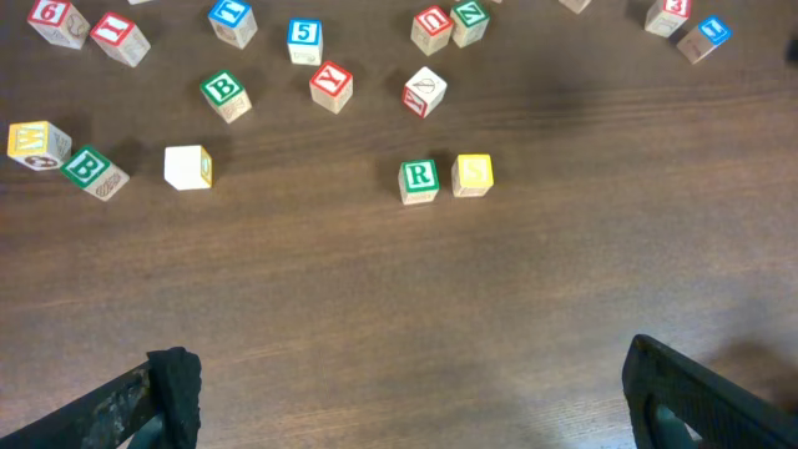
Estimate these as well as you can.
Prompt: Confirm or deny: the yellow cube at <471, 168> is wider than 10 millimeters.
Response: Yes

